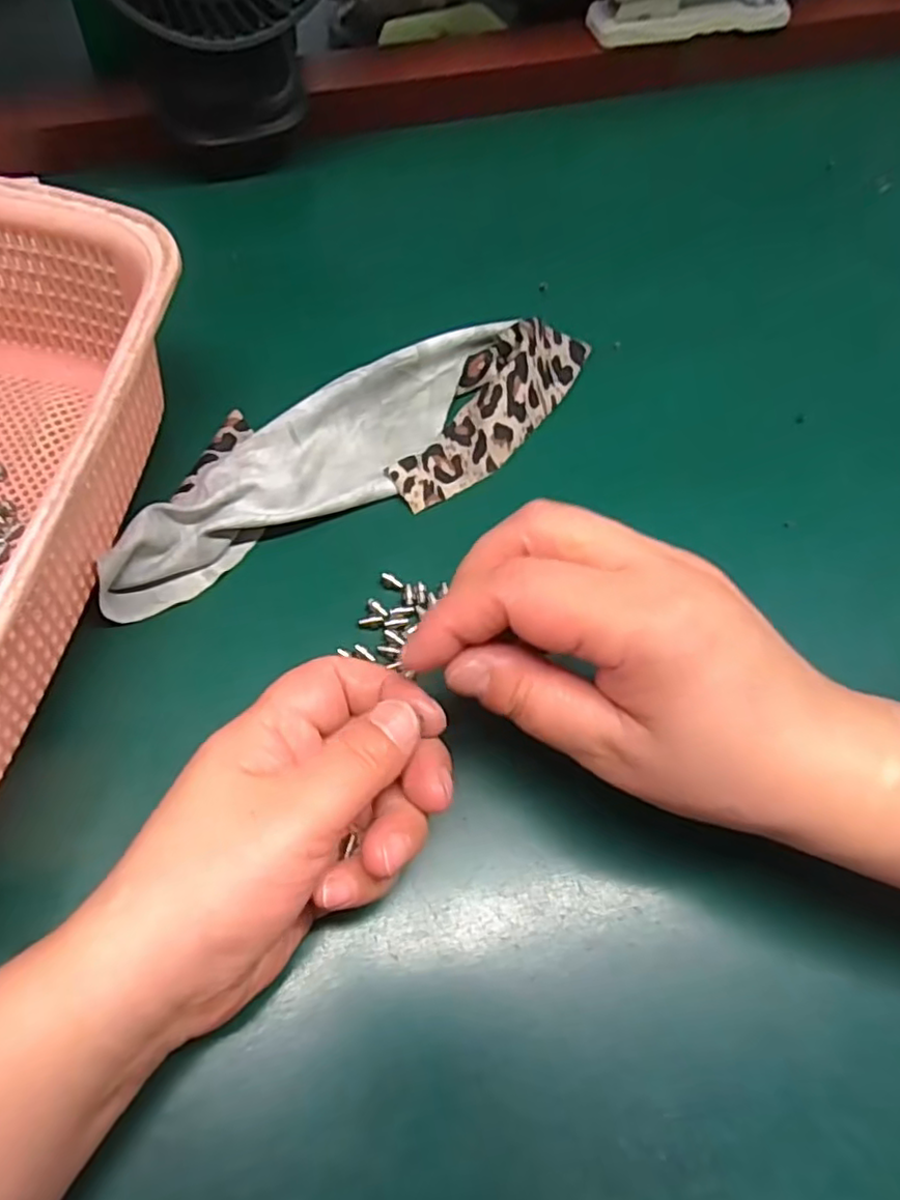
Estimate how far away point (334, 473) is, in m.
0.294
